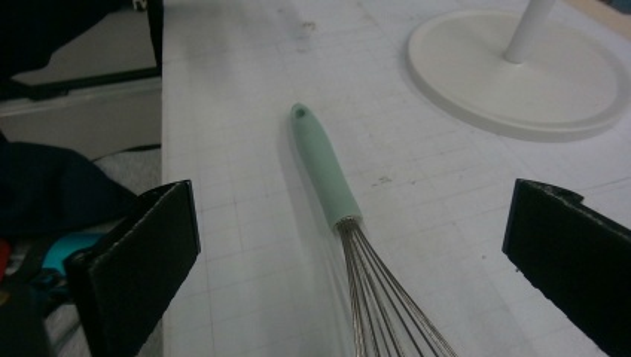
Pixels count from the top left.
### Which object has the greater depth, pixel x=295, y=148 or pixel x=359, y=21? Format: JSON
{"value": "pixel x=359, y=21"}

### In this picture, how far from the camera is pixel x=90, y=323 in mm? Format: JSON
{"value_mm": 55}

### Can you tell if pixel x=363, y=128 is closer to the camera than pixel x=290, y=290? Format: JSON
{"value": false}

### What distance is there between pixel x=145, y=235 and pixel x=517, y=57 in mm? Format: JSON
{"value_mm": 362}

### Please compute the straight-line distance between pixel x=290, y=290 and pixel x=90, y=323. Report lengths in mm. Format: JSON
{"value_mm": 148}

